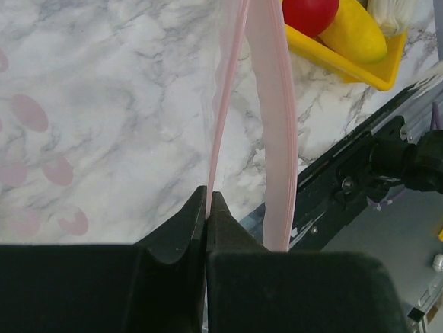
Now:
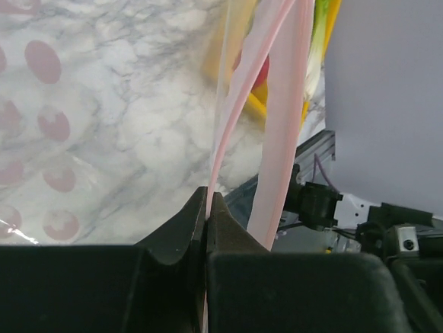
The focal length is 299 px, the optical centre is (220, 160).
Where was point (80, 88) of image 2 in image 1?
[106, 82]
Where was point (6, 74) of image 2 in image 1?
[28, 86]
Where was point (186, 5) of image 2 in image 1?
out of view
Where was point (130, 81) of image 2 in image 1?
[162, 61]
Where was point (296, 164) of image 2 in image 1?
[399, 117]
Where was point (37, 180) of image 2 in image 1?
[84, 187]
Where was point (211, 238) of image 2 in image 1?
on the gripper
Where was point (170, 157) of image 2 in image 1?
[226, 137]
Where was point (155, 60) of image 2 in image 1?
[187, 29]
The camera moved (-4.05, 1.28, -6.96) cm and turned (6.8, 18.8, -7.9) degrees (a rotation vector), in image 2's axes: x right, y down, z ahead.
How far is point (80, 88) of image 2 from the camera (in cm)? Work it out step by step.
Match in image 1: (106, 82)
Lens distortion: small
Corrected for the turn = (106, 82) rotated by (-6.8, -18.8, 7.9) degrees = (-9, 83)
Parallax in x = -9 - 80 = -89 px
Pixels from centre = -9 - 220 = -229 px
Depth = (focal length * move right - pixels from centre * move ahead) / parallax = (299 * (-4.05) - (-229) * (-6.96)) / (-89) = (-1210.95 - 1593.84) / (-89) = -2804.79 / (-89) = 31.5 cm
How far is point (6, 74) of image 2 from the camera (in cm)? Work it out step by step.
Match in image 1: (28, 86)
Lens distortion: small
Corrected for the turn = (28, 86) rotated by (-6.8, -18.8, 7.9) degrees = (-129, 64)
Parallax in x = -129 - 6 = -135 px
Pixels from centre = -129 - 220 = -349 px
Depth = (focal length * move right - pixels from centre * move ahead) / parallax = (299 * (-4.05) - (-349) * (-6.96)) / (-135) = (-1210.95 - 2429.04) / (-135) = -3639.99 / (-135) = 27.0 cm
